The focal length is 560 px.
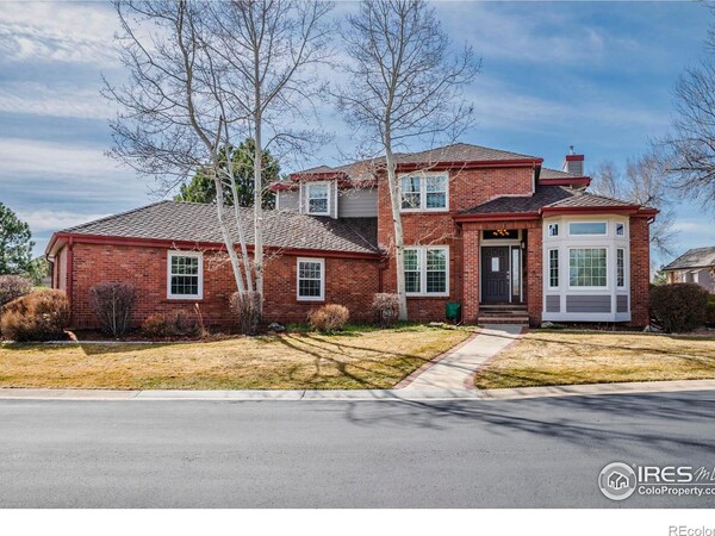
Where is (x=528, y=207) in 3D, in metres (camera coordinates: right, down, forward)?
(6.33, -2.23, 20.73)

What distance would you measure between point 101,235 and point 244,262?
4506 millimetres

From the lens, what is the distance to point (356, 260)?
2228 cm

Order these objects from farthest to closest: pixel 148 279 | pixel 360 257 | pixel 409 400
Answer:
1. pixel 360 257
2. pixel 148 279
3. pixel 409 400

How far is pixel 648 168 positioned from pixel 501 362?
35231 millimetres

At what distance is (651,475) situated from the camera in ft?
17.3

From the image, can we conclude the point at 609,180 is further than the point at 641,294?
Yes

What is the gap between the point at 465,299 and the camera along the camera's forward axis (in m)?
20.3

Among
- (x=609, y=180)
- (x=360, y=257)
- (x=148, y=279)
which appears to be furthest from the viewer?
(x=609, y=180)

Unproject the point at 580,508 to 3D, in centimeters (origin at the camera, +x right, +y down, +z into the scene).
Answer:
(185, 199, 464)

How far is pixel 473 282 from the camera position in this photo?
20237mm

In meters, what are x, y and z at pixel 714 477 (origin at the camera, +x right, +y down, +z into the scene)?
(3.31, 1.94, 5.19)

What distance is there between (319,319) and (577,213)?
9.27m

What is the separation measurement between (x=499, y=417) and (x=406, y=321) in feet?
43.2

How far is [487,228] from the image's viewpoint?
20.4 metres

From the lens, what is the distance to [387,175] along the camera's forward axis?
23113mm

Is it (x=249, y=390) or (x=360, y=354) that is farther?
(x=360, y=354)

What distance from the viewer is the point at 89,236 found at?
1770 centimetres

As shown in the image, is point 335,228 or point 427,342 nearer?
point 427,342

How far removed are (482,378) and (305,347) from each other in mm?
5431

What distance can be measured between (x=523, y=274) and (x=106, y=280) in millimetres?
15058

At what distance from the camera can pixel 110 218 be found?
19.5 m

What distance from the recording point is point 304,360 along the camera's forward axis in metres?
12.8
